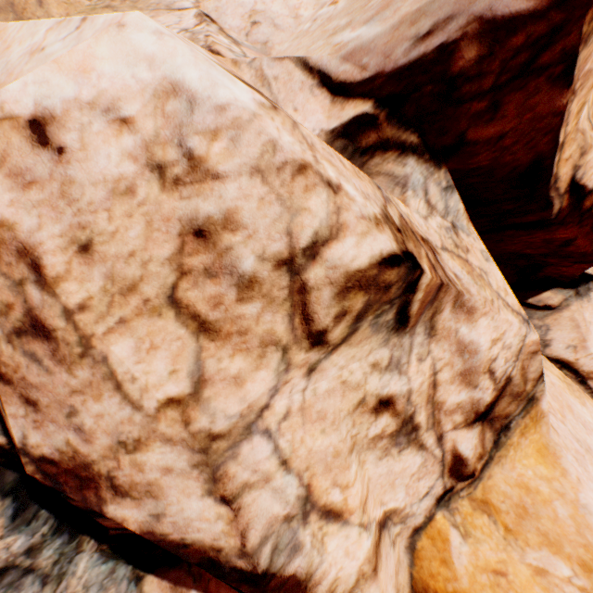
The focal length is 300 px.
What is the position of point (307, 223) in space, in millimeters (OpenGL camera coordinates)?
(125, 853, -3479)

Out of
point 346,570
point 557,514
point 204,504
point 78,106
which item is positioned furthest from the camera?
point 557,514

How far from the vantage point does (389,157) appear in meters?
5.21

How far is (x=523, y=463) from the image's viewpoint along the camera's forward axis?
236 inches

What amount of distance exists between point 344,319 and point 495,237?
6.31 m

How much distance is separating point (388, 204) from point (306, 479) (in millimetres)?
4247

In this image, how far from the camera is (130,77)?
3115mm

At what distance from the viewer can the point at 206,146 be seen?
129 inches

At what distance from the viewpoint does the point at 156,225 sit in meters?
3.27

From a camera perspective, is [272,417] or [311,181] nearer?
[311,181]

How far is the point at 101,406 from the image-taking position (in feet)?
12.1

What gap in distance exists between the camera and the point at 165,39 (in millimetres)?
3139

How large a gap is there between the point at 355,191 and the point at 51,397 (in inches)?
182

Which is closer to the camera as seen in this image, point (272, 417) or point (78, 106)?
point (78, 106)

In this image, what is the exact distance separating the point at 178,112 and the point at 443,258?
4524 mm

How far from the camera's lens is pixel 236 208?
3.36 metres

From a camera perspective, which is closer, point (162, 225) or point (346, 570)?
point (162, 225)

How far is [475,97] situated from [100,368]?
266 inches

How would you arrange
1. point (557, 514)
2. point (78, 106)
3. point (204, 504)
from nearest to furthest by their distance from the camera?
point (78, 106) < point (204, 504) < point (557, 514)

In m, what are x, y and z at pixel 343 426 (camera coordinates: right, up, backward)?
(0.71, -1.98, -4.51)

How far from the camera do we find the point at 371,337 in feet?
13.9

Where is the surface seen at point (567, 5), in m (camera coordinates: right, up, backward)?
(3.51, 3.77, -3.84)

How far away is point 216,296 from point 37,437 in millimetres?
3160
